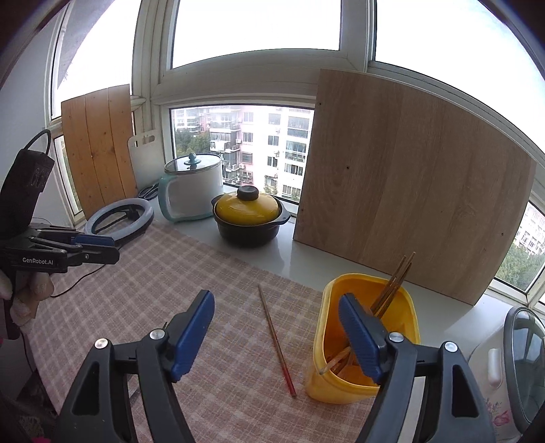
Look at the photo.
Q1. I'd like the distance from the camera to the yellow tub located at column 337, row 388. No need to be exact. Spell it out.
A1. fourteen centimetres

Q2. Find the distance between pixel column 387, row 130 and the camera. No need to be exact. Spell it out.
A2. thirty-two centimetres

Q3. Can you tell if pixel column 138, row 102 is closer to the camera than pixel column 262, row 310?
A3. no

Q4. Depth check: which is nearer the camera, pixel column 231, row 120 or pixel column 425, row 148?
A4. pixel column 425, row 148

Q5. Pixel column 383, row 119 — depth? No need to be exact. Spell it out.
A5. thirty-two centimetres

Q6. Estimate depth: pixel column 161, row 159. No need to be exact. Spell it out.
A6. seventy-three centimetres

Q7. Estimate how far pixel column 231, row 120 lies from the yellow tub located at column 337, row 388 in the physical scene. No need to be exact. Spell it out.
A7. sixty-nine centimetres

